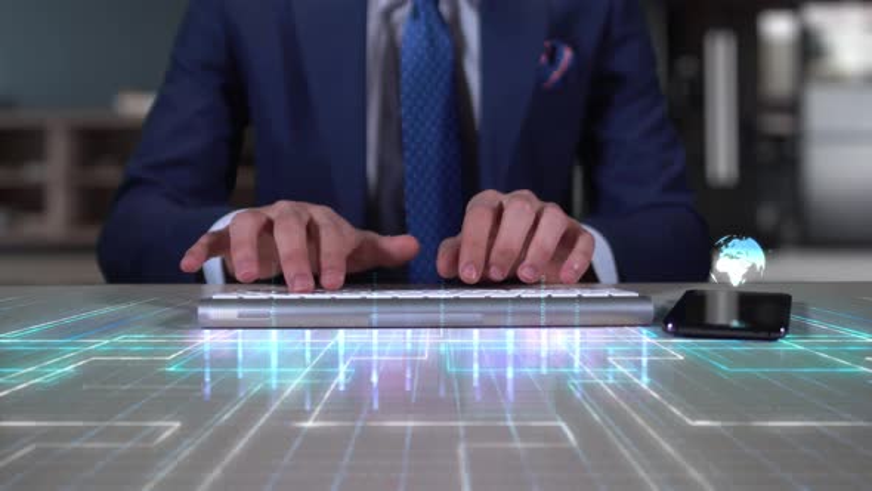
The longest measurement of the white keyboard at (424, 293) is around 281 millimeters.
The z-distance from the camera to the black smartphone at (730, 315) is 663 millimeters.
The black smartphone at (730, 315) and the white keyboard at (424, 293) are 199 millimeters apart.
